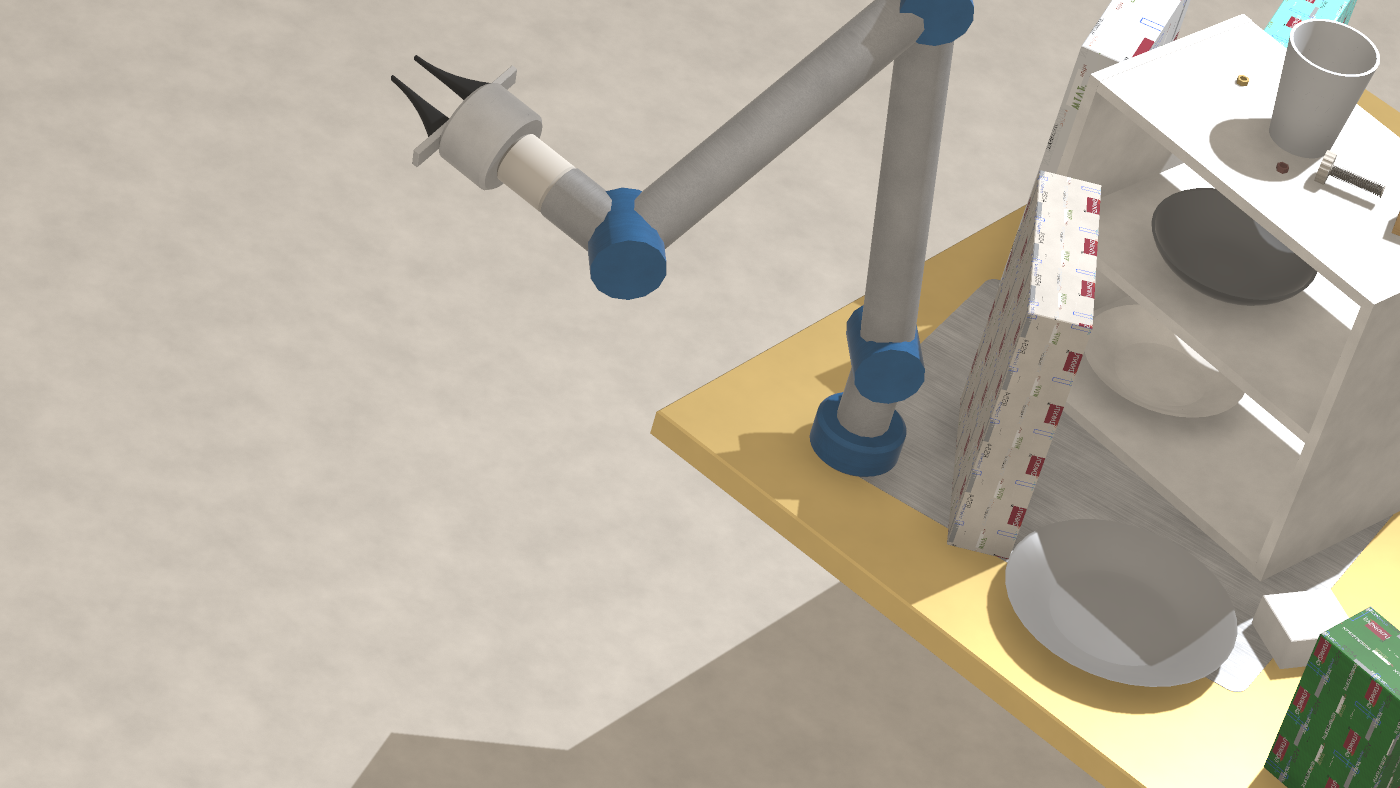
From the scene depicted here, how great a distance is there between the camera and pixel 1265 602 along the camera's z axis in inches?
165.56

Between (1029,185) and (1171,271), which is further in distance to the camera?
(1029,185)

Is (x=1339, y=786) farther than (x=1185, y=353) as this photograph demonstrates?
No

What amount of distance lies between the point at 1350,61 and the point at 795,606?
4.367ft

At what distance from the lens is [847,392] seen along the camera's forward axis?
4236mm

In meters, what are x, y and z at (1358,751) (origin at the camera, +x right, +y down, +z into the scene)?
(0.539, 0.293, 4.006)

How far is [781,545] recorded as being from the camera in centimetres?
541.9

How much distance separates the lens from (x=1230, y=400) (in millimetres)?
4412

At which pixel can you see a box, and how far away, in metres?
(1025, 364), 4.084 metres

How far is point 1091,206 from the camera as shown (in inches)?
164.65

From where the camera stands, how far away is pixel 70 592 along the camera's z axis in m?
5.107

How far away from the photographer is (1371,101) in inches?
192.12

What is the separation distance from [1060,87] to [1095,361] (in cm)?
183.5

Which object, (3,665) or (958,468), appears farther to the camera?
(3,665)

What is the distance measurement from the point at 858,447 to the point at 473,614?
42.23 inches

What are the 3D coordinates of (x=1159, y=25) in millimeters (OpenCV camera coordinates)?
(411, -330, 4376)

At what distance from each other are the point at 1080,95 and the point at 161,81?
1.747 meters

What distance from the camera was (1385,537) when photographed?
4.362 metres
